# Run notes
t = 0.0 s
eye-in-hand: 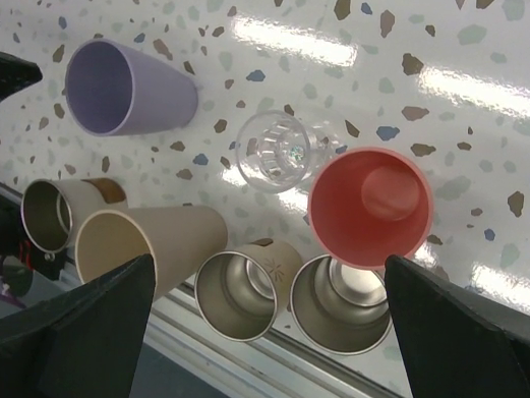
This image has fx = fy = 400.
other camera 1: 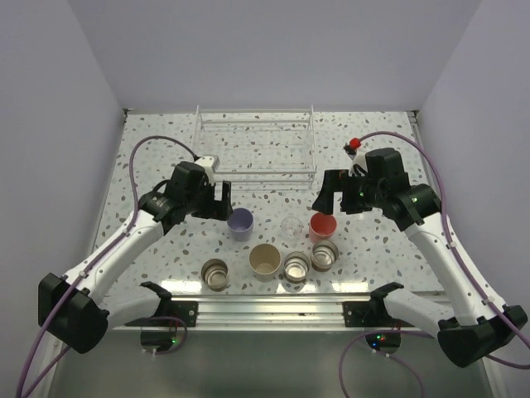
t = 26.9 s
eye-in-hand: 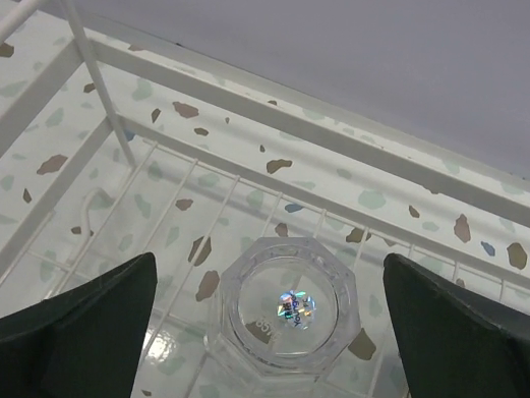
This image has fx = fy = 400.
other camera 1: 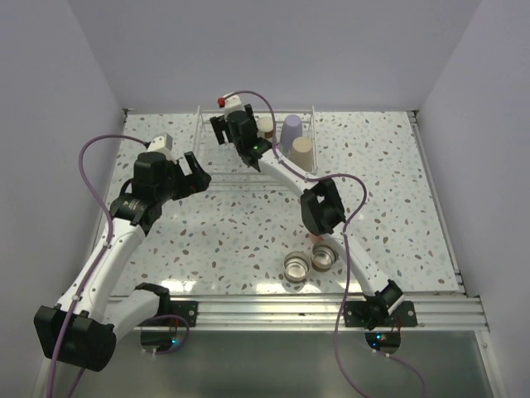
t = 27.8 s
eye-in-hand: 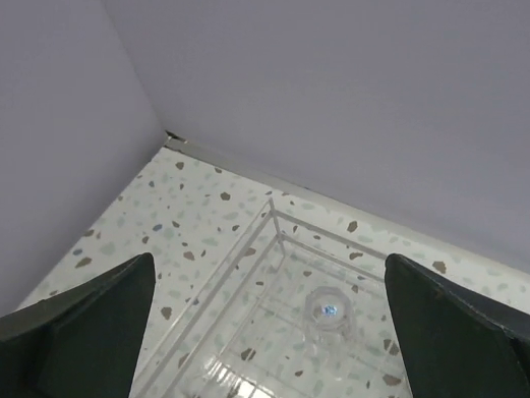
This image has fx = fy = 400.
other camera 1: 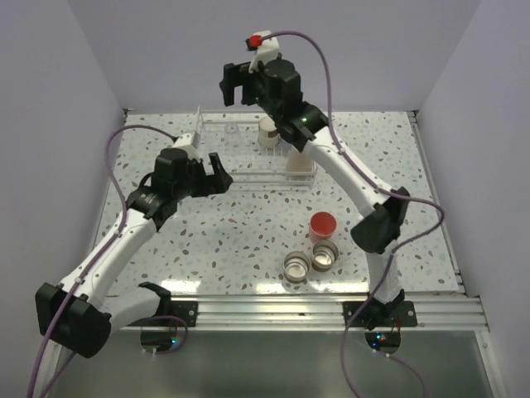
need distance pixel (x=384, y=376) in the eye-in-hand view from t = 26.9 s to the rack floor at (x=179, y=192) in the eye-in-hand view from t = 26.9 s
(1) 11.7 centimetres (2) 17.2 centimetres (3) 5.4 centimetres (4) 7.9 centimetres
(2) 17.2 centimetres
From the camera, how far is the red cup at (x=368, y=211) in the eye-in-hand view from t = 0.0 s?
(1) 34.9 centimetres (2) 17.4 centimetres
(1) 34.9 centimetres
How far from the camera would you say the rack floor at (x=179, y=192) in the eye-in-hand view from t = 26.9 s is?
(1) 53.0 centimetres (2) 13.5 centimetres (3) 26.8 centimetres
(3) 26.8 centimetres
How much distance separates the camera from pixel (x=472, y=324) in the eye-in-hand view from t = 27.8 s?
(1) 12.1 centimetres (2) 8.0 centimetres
(2) 8.0 centimetres
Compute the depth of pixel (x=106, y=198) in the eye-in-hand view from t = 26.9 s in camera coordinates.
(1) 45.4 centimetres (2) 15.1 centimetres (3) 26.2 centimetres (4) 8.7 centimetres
(3) 26.2 centimetres
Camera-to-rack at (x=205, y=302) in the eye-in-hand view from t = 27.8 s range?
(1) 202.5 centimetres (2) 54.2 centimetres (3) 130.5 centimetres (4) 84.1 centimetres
(2) 54.2 centimetres
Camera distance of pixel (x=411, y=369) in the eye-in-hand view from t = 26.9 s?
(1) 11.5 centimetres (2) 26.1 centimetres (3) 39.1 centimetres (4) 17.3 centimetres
(1) 11.5 centimetres
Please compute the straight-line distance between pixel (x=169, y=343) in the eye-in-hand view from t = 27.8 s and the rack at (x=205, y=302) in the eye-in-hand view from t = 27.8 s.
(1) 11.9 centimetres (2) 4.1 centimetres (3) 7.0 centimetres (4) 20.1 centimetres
(3) 7.0 centimetres
